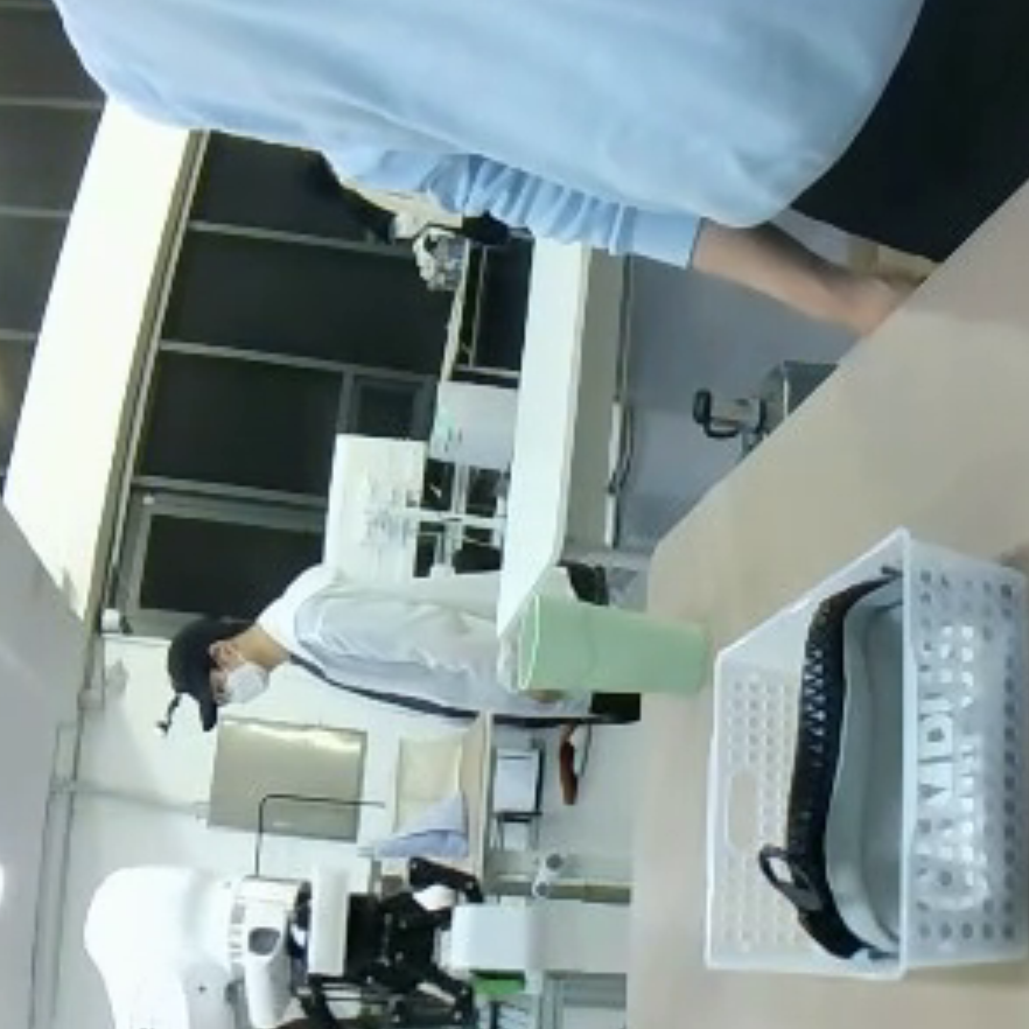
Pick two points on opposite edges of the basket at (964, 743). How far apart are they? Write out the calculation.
Physical span ≈ 21.2 cm
Edge pixels: (871, 554), (871, 978)
Apparent span = 978 − 554 = 424 px
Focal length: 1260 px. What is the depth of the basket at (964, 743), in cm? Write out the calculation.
Depth = focal length × physical span ÷ apparent span = 1260 × 21.2 ÷ 424 = 63.0 cm
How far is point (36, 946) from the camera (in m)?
4.428
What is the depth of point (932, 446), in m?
0.738
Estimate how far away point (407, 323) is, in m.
5.169
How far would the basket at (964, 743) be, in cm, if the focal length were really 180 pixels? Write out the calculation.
Depth = focal length × physical span ÷ apparent span = 180 × 21.2 ÷ 424 = 9.0 cm
